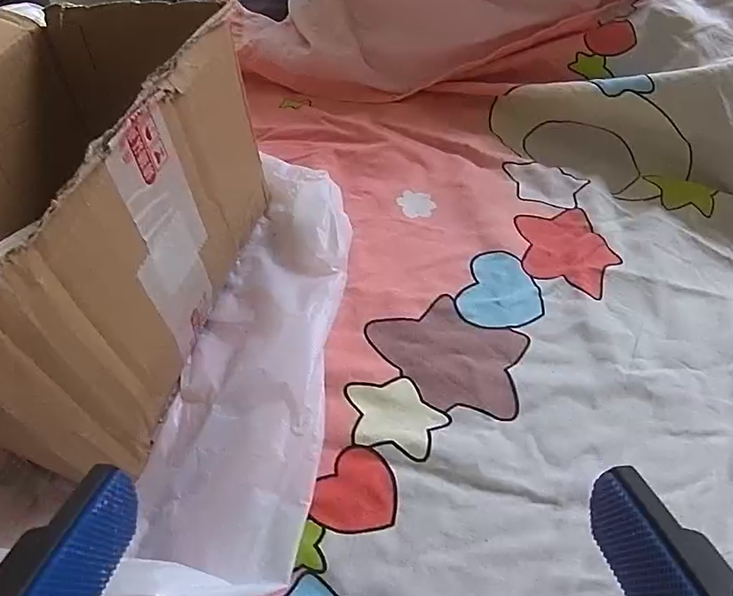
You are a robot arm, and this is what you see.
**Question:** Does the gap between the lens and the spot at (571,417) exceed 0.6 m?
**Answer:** Nope

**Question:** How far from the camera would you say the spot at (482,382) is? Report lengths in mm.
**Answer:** 301 mm

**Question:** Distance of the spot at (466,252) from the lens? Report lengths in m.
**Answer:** 0.365 m

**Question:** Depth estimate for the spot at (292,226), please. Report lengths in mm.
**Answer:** 344 mm

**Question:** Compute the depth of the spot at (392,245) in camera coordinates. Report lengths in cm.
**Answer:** 37.0 cm

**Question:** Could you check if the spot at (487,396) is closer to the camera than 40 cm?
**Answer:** Yep

